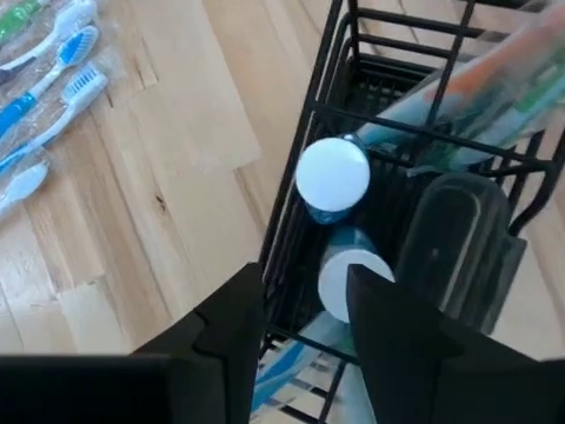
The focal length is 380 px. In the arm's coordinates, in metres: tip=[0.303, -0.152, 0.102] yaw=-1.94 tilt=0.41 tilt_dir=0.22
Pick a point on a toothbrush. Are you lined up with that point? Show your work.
Toothbrush: at (73, 51)
Going straight down, the gripper lands at: (310, 271)
Error right in the image ~ -0.161 m
Error up in the image ~ 0.118 m
Image right, in the arm's axes = (cos(yaw), sin(yaw)) = (cos(-1.94), sin(-1.94)) = (-0.361, -0.933)
Image up, in the arm's axes = (-sin(yaw), cos(yaw)) = (0.933, -0.361)
Move = error right * image right + error up * image up = -0.161 * (-0.361, -0.933) + 0.118 * (0.933, -0.361) = (0.168, 0.108) m
Target = tip + move = (0.303, -0.152) + (0.168, 0.108) = (0.471, -0.044) m
Length of the move = sqrt(0.168**2 + 0.108**2) = 0.200 m
Lined up (within 0.02 m)? 0.200 >= 0.02, so no
